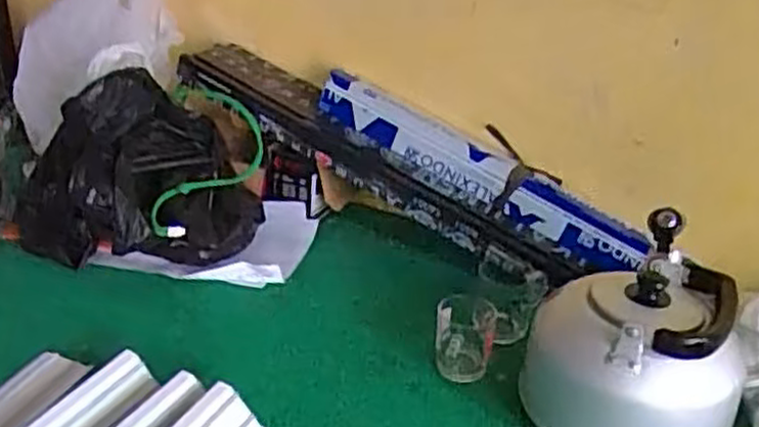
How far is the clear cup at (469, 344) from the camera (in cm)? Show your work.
Opposite edges: (465, 294), (465, 383)
Actual size: about 10.5 cm
Size in pixels = 383 - 294 = 89 px
Focal length: about 780 px
Distance from the camera = focal length * actual size / size in pixels = 780 * 10.5 / 89 = 92.0 cm
